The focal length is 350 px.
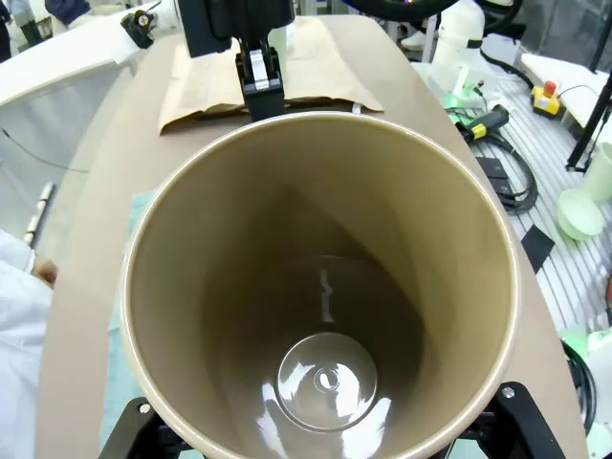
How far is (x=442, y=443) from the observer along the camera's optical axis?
0.202ft

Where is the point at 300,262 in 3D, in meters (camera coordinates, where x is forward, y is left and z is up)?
(0.155, 0.002, -0.012)

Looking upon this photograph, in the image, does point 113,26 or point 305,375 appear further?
point 113,26

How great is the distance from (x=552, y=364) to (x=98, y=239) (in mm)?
565

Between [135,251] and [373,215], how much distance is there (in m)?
0.09

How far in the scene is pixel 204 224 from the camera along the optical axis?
0.12m

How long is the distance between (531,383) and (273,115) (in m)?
0.35

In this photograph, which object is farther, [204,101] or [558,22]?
[558,22]

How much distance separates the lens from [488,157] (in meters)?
0.68

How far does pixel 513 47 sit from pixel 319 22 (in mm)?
1935

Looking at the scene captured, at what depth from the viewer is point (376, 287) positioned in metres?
0.15

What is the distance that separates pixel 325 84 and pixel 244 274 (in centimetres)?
50.0

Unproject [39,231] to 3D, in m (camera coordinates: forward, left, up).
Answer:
(1.541, 1.493, 0.019)

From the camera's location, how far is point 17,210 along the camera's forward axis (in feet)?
5.19

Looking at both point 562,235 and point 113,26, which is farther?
point 113,26

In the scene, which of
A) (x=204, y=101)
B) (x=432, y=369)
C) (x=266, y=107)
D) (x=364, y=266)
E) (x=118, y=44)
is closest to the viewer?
(x=432, y=369)

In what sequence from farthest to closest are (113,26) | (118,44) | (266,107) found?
(113,26)
(118,44)
(266,107)

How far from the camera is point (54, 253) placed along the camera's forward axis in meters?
1.46

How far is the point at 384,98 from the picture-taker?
55.9cm

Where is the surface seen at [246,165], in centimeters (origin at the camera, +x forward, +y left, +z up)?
(11.5, 2.0, 2.4)

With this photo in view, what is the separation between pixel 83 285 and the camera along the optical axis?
359mm

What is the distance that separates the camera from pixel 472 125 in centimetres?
67.8

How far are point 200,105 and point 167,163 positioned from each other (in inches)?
4.99
